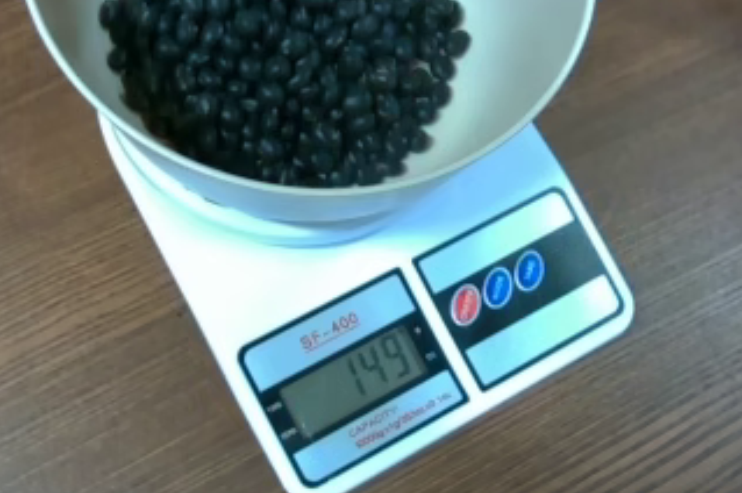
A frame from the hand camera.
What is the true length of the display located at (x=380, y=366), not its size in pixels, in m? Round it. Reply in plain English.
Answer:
The span of the display located at (x=380, y=366) along its longest direction is 0.05 m.
